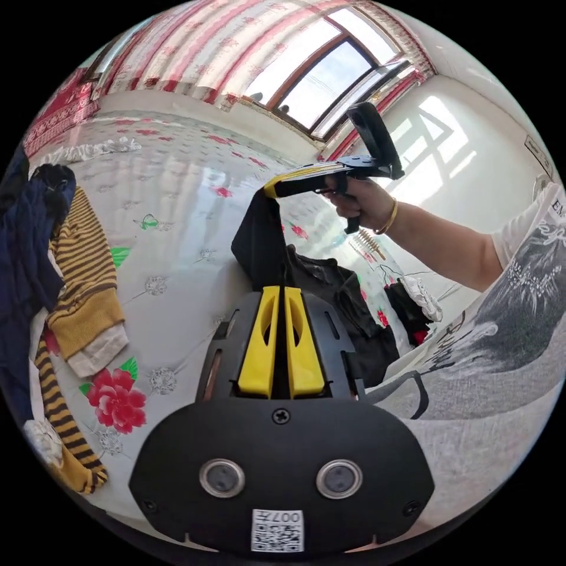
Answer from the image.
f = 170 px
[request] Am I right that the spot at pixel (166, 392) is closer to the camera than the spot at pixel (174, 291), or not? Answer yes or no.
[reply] Yes
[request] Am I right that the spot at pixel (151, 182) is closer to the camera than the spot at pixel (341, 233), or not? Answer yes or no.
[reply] Yes
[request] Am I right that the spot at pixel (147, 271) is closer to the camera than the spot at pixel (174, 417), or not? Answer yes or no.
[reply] No
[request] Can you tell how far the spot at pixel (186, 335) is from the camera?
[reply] Approx. 8.3 inches
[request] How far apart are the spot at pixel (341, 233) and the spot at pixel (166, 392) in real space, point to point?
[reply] Approx. 42.9 inches
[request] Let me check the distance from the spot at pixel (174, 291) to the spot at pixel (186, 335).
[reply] Approx. 3.0 inches
